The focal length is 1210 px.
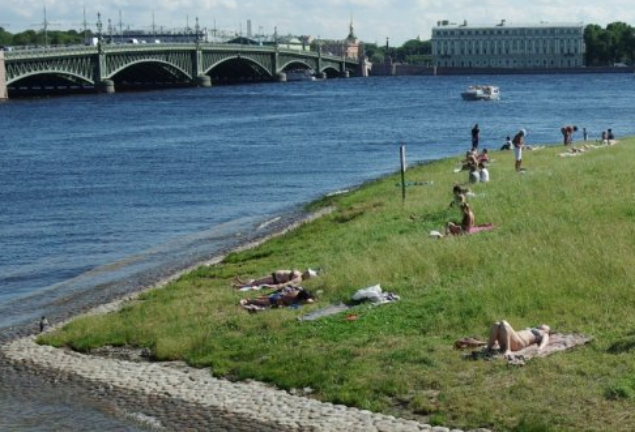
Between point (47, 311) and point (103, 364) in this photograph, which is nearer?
point (103, 364)

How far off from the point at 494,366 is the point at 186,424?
501cm

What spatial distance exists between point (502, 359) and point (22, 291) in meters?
17.0

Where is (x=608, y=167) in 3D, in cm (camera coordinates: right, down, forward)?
(1025, -174, 4201)

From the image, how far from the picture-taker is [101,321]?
2621cm

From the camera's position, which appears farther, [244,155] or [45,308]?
[244,155]

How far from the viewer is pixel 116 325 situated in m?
25.6

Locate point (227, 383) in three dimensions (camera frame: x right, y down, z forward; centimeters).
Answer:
(-152, 288, 2114)

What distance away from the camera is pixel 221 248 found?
37.8m

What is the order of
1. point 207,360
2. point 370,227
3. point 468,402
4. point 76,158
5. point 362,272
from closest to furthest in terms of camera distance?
point 468,402
point 207,360
point 362,272
point 370,227
point 76,158

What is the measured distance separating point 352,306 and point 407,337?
2.78 m

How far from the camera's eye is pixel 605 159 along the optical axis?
4547cm

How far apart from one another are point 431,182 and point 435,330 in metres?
23.7

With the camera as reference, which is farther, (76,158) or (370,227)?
(76,158)

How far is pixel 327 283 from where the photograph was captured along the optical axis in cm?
2616

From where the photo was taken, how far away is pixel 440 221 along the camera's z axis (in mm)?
32843

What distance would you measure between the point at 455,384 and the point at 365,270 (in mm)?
7582

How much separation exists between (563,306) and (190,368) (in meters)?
6.90

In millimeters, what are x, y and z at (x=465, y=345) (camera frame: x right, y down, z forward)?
(2556, 2243, 20782)

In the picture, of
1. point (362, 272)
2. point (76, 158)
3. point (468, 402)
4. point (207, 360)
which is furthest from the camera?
point (76, 158)

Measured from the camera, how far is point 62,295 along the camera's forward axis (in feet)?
104

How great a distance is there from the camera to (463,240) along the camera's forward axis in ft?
94.3

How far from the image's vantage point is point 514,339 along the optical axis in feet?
65.8
